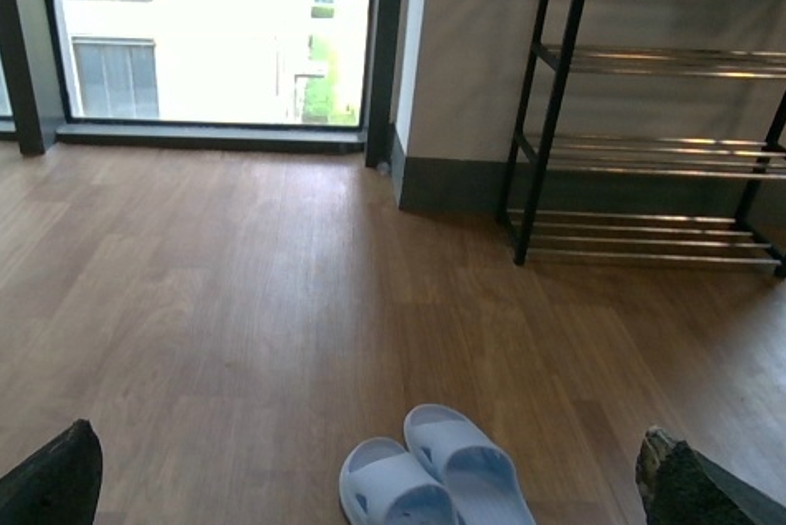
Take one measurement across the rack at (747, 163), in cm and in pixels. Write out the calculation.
Real span ≈ 51.1 cm
Edge pixels: (525, 75), (783, 127)
Span in the image = √((783 - 525)² + (127 - 75)²) = 263 px
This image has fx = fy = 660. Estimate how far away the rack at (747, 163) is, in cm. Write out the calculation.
Distance = focal length · real span / span in the image = 660 · 51.1 / 263 = 128.2 cm
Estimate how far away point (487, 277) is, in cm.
118.3
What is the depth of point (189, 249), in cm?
125.1
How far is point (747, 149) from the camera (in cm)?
129.4
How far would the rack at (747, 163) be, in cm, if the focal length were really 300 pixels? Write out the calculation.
Distance = focal length · real span / span in the image = 300 · 51.1 / 263 = 58.3 cm
